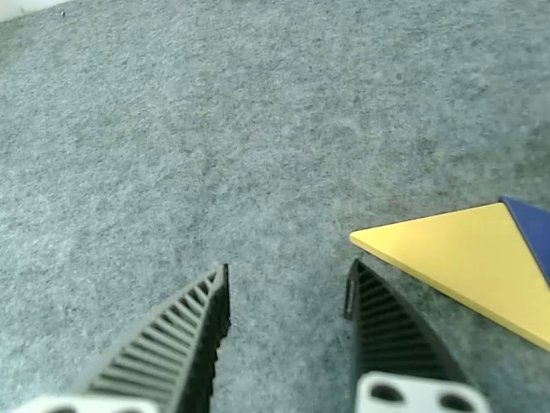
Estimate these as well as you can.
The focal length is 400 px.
the surface at 167,17 distance from lens (cm)	33.9
camera-to-surface at 70,248 distance (cm)	23.2
d_depth(the surface at 297,48, the surface at 199,209) (cm)	5.1
the surface at 220,180 camera depth (cm)	23.2
the surface at 357,167 z-depth (cm)	21.5
